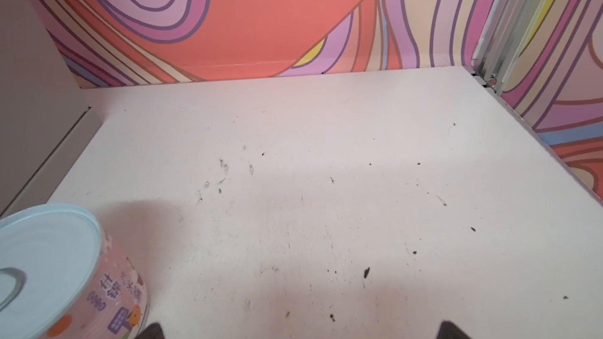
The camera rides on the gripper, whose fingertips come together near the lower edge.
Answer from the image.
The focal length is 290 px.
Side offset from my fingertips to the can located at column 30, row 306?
0.112 metres to the left, roughly.
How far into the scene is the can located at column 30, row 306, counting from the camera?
It's 0.122 metres away.
